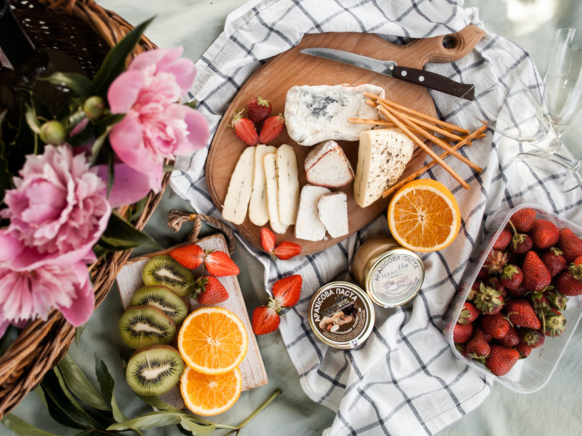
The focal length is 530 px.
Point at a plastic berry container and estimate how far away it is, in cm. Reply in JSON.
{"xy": [551, 347], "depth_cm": 57.9}
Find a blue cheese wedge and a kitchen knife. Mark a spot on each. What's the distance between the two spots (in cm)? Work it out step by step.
Blue cheese wedge: at (327, 111), depth ≈ 55.8 cm
Kitchen knife: at (396, 72), depth ≈ 56.6 cm
Difference in the image plane ≈ 8.6 cm
Depth difference = 56.6 − 55.8 = 0.8 cm
Distance = √(difference in the image plane² + depth difference²) = √(8.6² + 0.8²) = 8.6 cm
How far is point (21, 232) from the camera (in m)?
0.30
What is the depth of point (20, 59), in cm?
37.8
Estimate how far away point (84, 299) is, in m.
0.31
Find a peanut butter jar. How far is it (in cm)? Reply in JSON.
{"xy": [388, 271], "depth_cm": 56.2}
